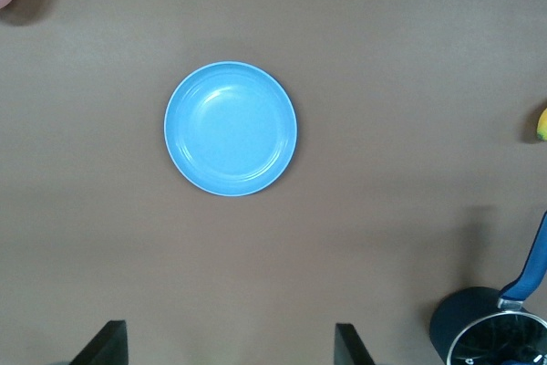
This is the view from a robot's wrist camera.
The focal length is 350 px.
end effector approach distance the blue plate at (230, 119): 0.393 m
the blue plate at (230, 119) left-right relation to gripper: left
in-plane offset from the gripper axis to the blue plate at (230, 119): 0.027 m left, 0.142 m up
